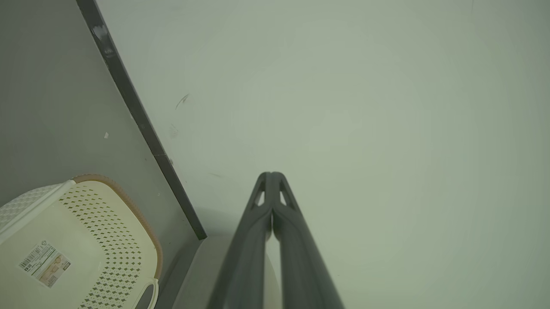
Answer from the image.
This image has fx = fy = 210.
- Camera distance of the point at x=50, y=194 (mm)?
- 265 mm.
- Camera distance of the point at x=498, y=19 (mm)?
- 354 mm.
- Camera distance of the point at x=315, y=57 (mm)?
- 459 mm.
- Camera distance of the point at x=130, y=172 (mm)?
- 573 mm.
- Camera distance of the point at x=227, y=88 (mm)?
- 525 mm.
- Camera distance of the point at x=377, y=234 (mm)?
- 745 mm.
